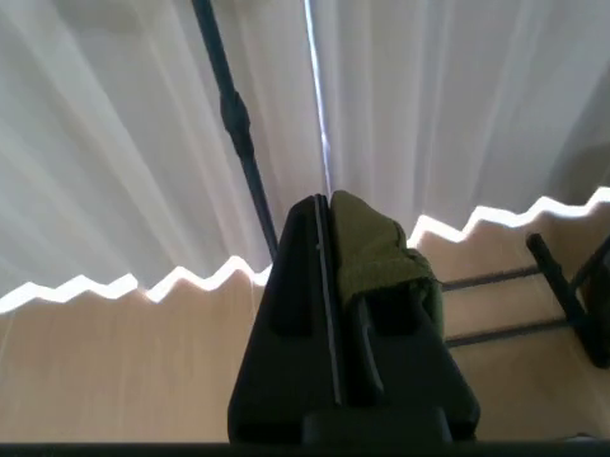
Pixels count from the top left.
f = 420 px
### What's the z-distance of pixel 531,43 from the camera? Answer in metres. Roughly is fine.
~0.82 meters

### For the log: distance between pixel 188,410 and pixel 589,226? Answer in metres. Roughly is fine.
~1.26 meters

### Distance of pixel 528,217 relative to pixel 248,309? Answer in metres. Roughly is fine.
~0.89 meters

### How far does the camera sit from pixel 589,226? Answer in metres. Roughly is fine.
~1.23 meters

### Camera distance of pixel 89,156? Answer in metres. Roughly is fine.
~0.90 meters

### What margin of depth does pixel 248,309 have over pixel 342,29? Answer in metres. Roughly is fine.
~0.50 meters

